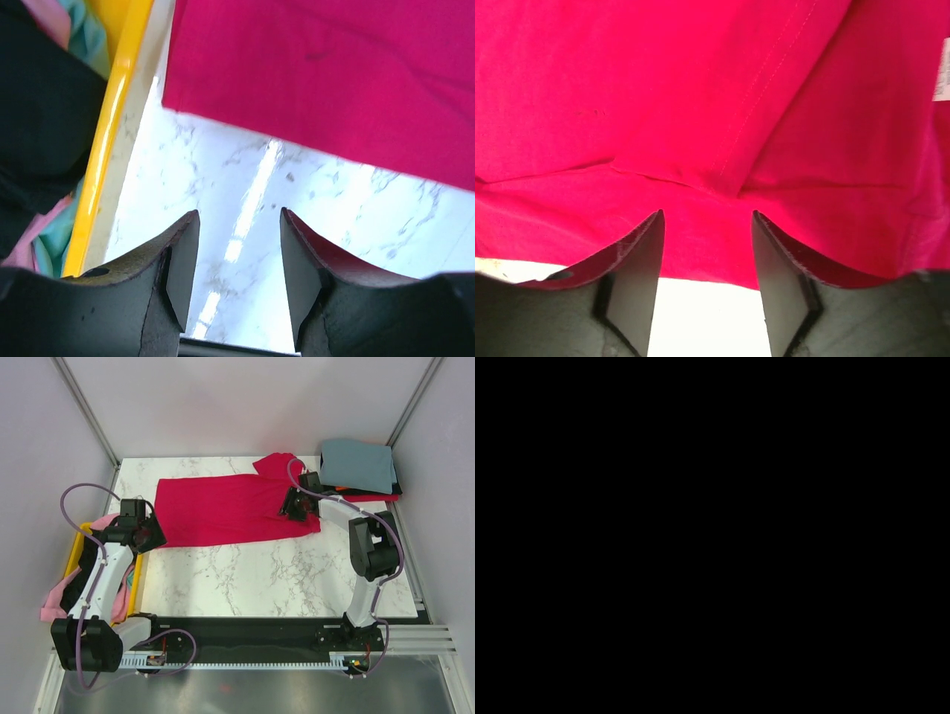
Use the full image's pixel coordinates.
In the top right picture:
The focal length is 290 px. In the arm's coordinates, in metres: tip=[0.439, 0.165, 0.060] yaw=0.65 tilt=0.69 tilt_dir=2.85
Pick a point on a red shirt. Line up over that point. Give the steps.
Red shirt: pixel (660, 88)
Going straight down, the gripper lands at: (734, 194)
Gap right in the picture ≈ -0.049 m
Gap up in the picture ≈ 0.064 m
Picture right, in the arm's axes = (cos(yaw), sin(yaw)) = (cos(0.65), sin(0.65)) = (0.796, 0.605)
Picture up, in the arm's axes = (-sin(yaw), cos(yaw)) = (-0.605, 0.796)
Move = gap right · picture right + gap up · picture up = -0.049 · (0.796, 0.605) + 0.064 · (-0.605, 0.796) = (-0.078, 0.021) m
New position = tip + move = (0.439, 0.165) + (-0.078, 0.021) = (0.361, 0.186) m
Length of the move = √((-0.078)² + 0.021²) = 0.081 m
Lined up before moving (within 0.02 m)? 0.081 ≥ 0.02, so no
